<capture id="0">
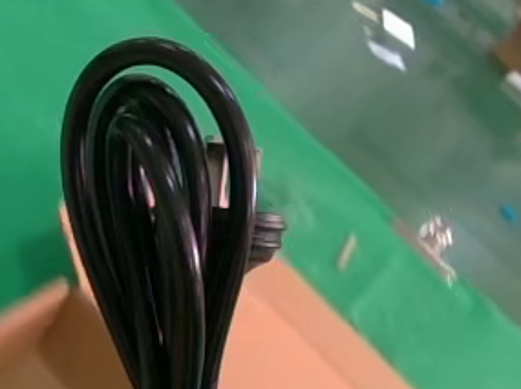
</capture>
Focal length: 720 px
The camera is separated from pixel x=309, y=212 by 62 cm.
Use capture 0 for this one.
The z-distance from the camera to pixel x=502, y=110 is 390 cm.
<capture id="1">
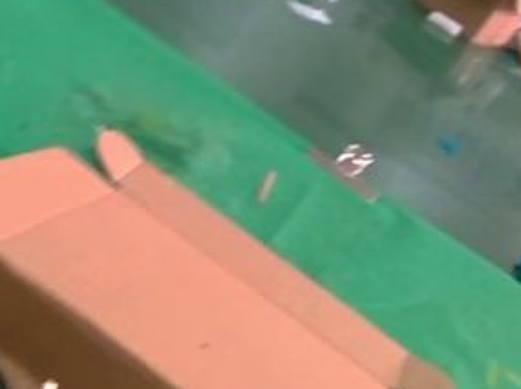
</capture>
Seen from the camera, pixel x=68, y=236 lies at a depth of 40 cm.
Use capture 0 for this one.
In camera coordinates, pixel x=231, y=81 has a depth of 70 cm.
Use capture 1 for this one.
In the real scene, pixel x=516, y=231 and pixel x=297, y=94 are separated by 95 cm, point to point.
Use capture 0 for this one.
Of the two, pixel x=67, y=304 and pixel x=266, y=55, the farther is pixel x=266, y=55.
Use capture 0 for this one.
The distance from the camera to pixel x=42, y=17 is 59 cm.
